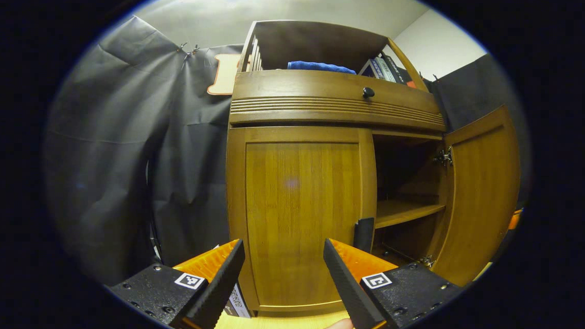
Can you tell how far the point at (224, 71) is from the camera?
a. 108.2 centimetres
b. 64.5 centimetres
b. 64.5 centimetres
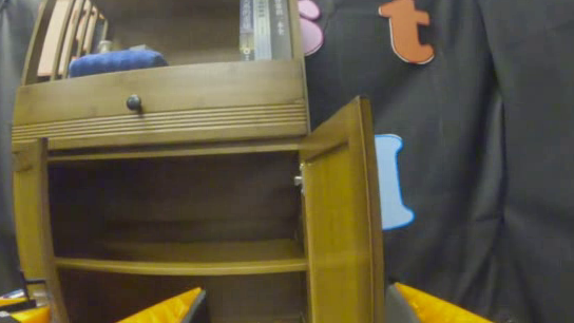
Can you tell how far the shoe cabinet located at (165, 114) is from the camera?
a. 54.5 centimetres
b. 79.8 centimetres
a. 54.5 centimetres
